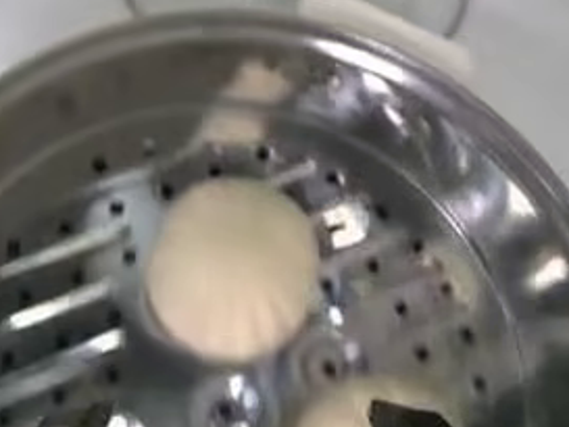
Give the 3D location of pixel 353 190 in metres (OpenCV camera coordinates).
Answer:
(0.031, -0.010, 0.330)

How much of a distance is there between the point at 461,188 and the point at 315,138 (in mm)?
70

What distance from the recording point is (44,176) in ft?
0.997

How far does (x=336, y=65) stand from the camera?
28.4 centimetres

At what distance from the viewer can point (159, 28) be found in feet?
0.848

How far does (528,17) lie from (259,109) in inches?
12.83

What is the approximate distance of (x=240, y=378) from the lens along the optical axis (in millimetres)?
300

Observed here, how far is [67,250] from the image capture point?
0.299 meters

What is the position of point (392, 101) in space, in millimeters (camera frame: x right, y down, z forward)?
(44, -46, 291)

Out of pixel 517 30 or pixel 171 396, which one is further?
pixel 517 30

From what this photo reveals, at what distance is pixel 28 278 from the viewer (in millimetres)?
293

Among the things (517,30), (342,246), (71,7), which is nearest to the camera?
(342,246)

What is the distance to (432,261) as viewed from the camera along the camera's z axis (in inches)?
12.86

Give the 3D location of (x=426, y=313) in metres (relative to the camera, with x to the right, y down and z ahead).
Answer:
(0.064, 0.047, 0.322)

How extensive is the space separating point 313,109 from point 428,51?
0.176 feet

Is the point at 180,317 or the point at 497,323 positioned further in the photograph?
the point at 497,323

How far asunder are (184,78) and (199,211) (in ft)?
0.193

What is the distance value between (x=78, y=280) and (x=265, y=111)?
0.115 m

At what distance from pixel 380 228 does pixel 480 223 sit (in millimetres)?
45

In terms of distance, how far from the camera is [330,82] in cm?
29.5

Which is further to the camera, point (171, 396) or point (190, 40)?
point (171, 396)

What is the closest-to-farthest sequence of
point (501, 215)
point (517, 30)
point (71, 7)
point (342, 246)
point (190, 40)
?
point (190, 40), point (501, 215), point (342, 246), point (71, 7), point (517, 30)

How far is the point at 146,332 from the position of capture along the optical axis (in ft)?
0.976
